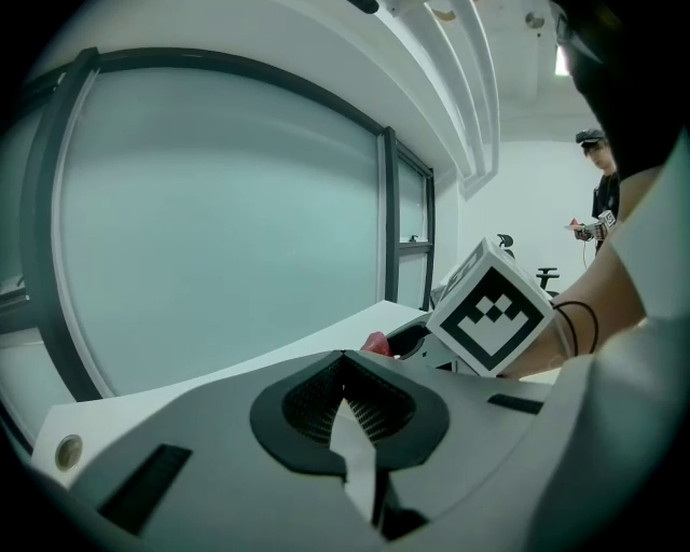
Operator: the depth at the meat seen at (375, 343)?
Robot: about 199 mm
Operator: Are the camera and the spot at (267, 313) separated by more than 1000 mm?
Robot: no
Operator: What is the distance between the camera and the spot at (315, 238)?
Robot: about 772 mm
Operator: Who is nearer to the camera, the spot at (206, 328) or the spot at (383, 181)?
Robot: the spot at (206, 328)
